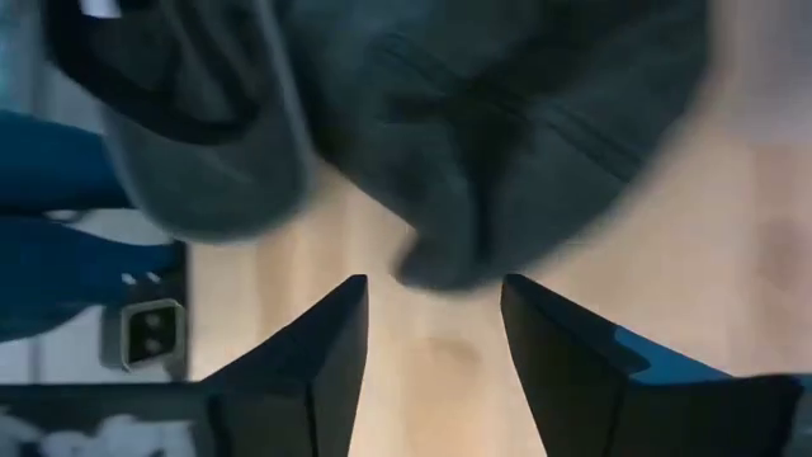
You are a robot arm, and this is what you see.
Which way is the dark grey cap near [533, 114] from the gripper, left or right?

right

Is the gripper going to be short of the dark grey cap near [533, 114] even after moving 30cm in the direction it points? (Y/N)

N

